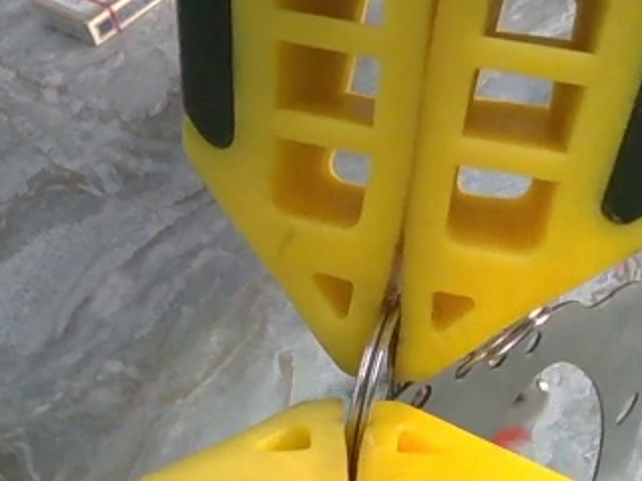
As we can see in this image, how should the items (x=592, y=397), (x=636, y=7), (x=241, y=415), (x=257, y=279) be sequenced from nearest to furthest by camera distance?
(x=636, y=7), (x=592, y=397), (x=241, y=415), (x=257, y=279)

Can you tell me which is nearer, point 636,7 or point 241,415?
point 636,7

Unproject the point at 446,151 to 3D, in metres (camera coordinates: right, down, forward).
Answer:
(0.013, -0.009, 0.080)

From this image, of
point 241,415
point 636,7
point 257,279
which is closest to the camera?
point 636,7

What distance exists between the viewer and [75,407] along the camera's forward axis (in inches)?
12.42

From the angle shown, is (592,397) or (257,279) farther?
(257,279)

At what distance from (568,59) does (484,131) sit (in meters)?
0.01

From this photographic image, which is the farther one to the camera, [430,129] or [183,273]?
[183,273]

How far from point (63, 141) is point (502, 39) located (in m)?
0.39

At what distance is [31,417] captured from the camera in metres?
0.32

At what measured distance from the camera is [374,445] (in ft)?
0.27

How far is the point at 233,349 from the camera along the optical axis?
32.0 centimetres

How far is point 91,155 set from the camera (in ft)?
1.35

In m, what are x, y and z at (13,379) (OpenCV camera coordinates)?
(-0.125, 0.056, 0.329)

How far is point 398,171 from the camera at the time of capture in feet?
0.27

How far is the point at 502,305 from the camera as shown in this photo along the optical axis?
0.09 meters

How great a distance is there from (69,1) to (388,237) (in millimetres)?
453

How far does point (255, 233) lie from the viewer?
0.301 feet

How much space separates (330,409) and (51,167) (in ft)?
1.17

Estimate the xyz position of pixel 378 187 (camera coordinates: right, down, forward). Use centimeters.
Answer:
(0.6, -0.6, 8.4)

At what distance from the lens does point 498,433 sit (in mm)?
153

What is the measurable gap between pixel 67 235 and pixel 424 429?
32.1 centimetres

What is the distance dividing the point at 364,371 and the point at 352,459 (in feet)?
0.05
